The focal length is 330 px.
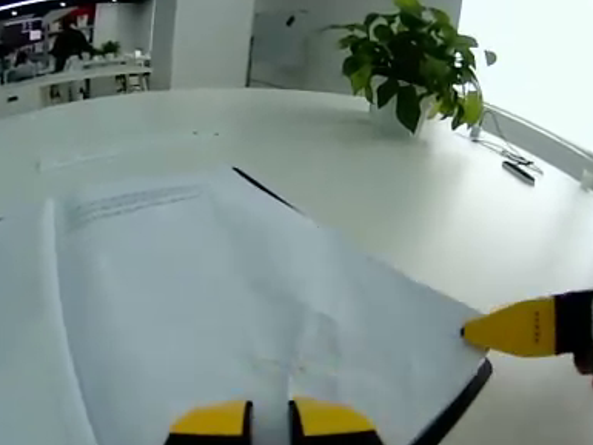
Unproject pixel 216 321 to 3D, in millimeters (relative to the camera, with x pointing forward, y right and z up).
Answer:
(152, -39, -48)

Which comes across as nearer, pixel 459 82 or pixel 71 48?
pixel 459 82

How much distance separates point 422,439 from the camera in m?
0.119

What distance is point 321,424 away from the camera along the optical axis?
0.084m

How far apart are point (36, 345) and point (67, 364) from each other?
2.4cm

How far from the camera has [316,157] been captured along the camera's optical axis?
44.0 centimetres

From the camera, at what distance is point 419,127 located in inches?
27.48

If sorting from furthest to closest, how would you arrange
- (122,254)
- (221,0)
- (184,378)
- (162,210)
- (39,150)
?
(221,0) → (39,150) → (162,210) → (122,254) → (184,378)

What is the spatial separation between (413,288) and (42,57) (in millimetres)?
4871

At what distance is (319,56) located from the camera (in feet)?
9.120

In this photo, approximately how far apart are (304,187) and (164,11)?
2.848 m

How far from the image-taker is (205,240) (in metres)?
0.209

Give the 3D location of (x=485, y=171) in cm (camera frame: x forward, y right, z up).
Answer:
(61.2, 41.1, 11.7)

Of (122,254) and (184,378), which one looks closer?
(184,378)

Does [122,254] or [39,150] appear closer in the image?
[122,254]

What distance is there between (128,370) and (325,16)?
3.241 m

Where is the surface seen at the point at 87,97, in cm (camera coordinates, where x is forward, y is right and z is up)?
(364.3, -289.1, 185.1)

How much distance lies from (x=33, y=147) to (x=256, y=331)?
495 millimetres

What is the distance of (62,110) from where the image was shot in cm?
62.9

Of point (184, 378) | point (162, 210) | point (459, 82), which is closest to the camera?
point (184, 378)

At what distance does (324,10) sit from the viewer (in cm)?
261.6

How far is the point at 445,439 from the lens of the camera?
0.391 feet

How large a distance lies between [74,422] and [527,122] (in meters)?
2.430
